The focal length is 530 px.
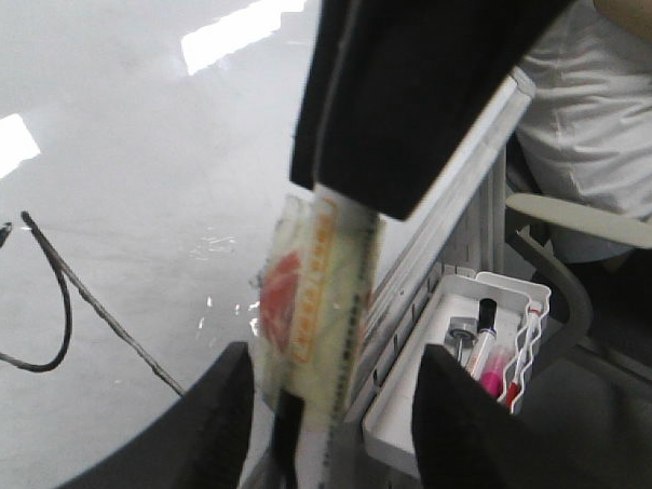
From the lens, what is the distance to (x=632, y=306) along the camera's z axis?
820 millimetres

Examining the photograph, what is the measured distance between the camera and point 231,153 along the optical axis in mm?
285

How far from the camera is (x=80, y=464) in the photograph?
0.607 feet

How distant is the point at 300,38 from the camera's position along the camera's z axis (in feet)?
1.217

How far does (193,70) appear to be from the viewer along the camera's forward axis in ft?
0.980

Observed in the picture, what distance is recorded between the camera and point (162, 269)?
0.233 m

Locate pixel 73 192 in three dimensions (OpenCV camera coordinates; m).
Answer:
(-0.106, -0.022, 0.227)

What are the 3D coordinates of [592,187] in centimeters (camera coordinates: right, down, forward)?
(39.1, -8.4, 78.0)

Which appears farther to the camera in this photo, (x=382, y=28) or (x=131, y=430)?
(x=131, y=430)

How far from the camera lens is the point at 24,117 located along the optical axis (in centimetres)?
23.0

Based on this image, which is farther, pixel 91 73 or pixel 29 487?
pixel 91 73

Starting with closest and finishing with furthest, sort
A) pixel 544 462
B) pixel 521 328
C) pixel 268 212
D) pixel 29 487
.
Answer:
pixel 544 462 → pixel 29 487 → pixel 268 212 → pixel 521 328

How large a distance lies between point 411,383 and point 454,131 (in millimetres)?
383

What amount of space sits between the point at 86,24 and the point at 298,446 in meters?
0.251

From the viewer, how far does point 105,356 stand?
0.672ft

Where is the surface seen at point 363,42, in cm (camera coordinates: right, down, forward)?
(0.7, -3.6, 9.5)

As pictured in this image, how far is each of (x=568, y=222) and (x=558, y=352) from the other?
0.865ft

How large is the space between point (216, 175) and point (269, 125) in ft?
0.187

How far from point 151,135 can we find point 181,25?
0.090 meters

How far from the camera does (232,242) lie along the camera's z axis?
25.9 centimetres

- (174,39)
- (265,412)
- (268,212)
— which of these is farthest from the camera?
(174,39)

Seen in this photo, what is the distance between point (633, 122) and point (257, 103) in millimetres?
634
